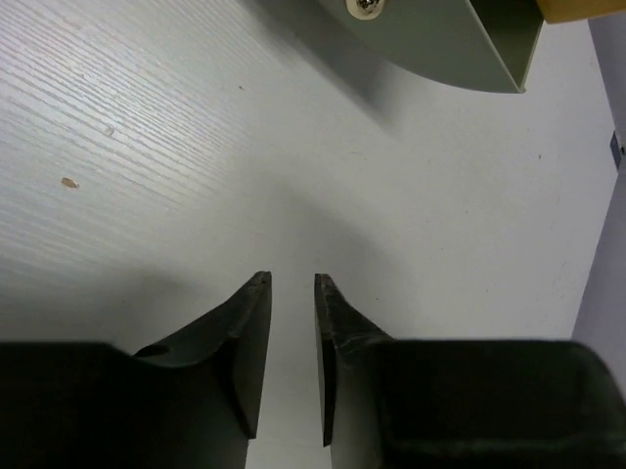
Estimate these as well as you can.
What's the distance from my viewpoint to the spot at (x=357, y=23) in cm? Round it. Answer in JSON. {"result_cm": 22}
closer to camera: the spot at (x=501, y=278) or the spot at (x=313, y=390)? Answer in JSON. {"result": "spot at (x=313, y=390)"}
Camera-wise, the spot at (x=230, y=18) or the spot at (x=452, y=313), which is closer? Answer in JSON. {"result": "spot at (x=230, y=18)"}
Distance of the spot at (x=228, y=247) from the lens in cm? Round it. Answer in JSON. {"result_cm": 22}
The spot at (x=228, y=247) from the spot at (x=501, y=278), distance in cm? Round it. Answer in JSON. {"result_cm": 38}
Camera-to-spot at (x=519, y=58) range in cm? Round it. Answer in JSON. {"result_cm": 23}
